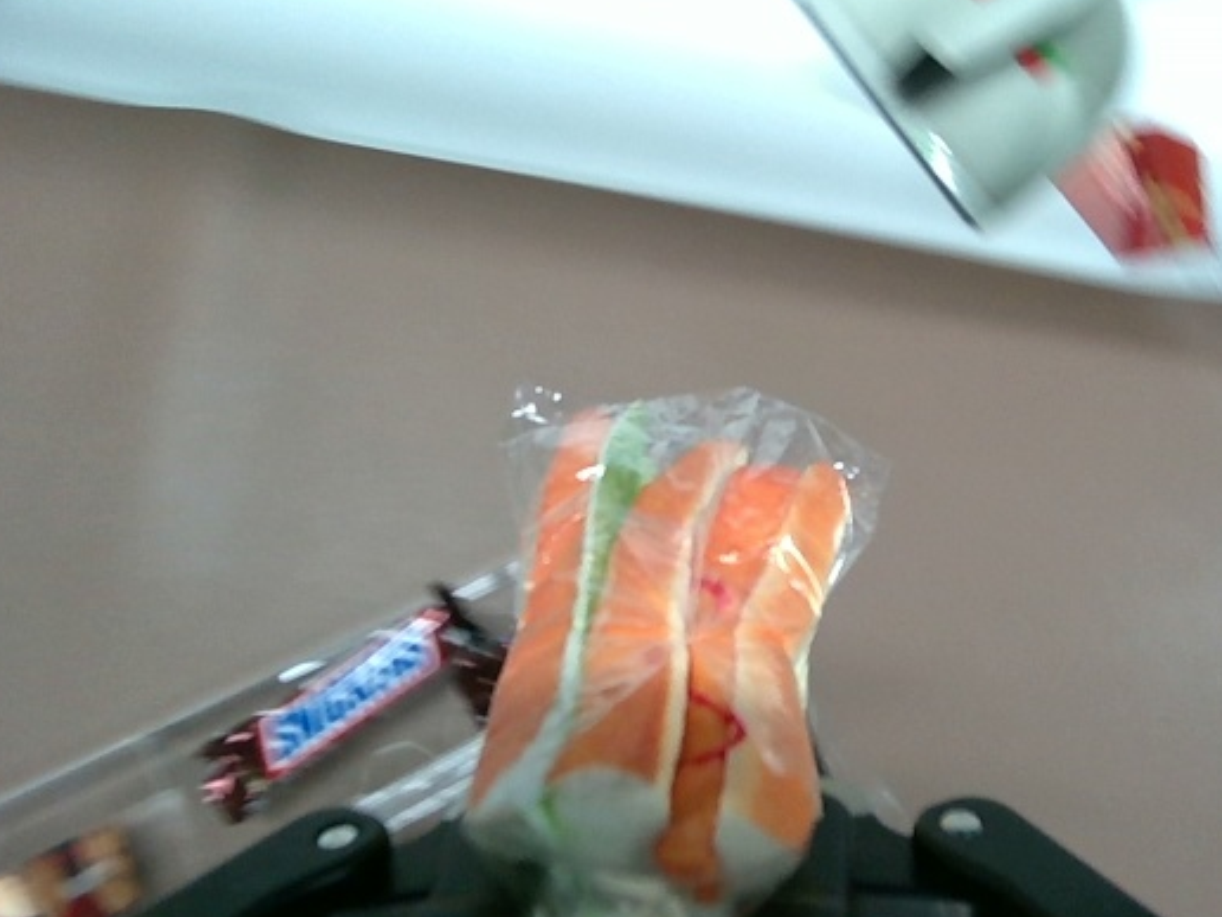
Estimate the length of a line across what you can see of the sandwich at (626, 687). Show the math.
Real size ≈ 3.7 cm
Edges: (504, 672), (809, 711)
Size in pixels = sqrt((809 - 504)^2 + (711 - 672)^2) = 307 px
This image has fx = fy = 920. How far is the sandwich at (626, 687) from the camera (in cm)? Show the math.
Depth = focal length * real size / size in pixels = 920 * 3.7 / 307 = 11.1 cm
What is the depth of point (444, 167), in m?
0.56
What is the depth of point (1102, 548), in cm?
58.4
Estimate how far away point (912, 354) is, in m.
0.59
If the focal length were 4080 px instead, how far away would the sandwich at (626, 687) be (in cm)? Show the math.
Depth = focal length * real size / size in pixels = 4080 * 3.7 / 307 = 49.2 cm
